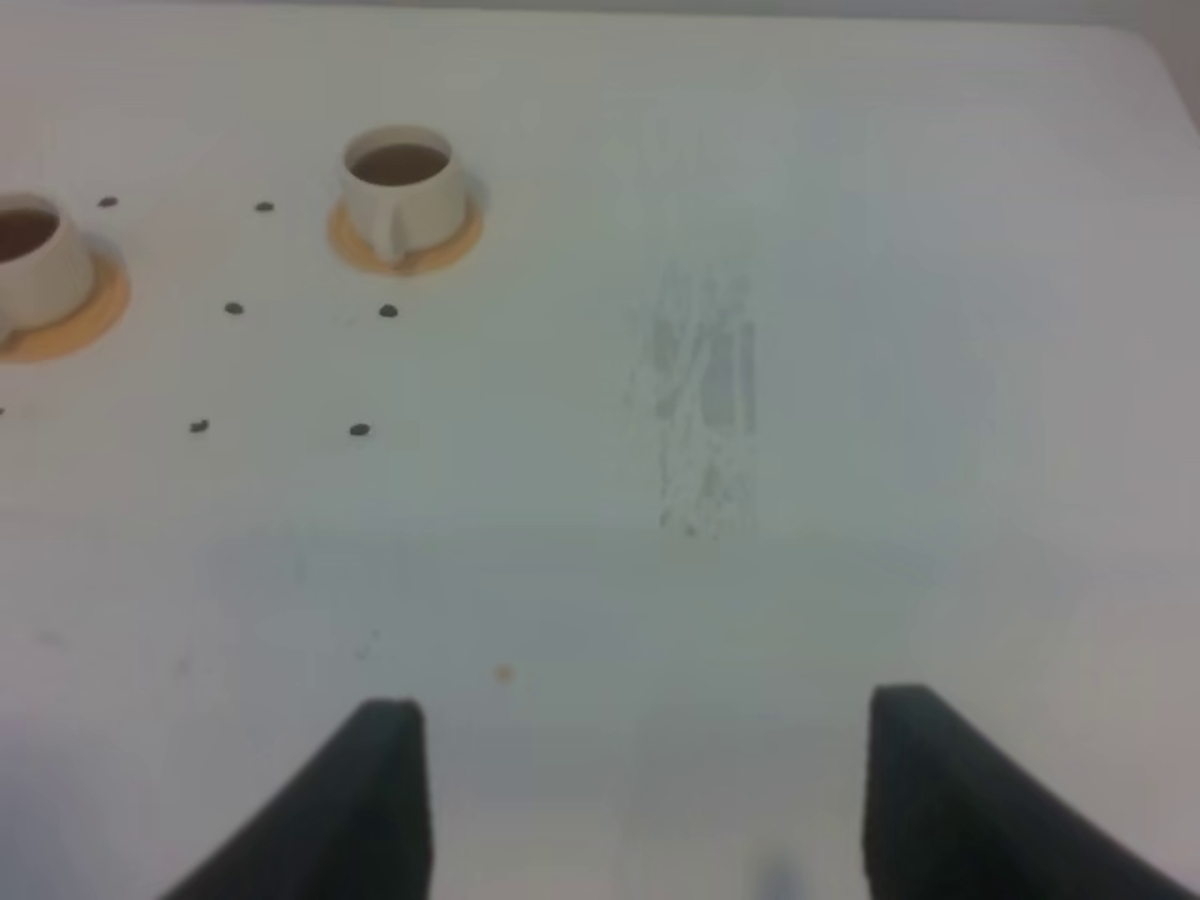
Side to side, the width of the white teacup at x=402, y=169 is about 2.2 in.
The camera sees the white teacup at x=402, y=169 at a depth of 21.4 in.
